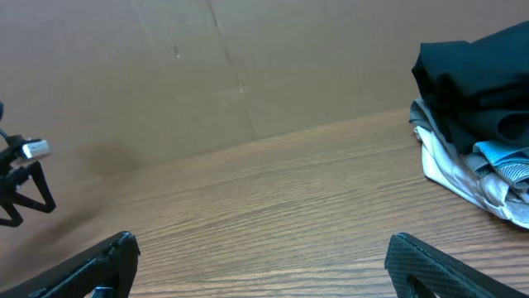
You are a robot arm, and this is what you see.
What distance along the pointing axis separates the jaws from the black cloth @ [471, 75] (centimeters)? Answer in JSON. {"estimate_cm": 18.3}
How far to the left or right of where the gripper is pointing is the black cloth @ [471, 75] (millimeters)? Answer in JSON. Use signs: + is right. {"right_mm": 194}
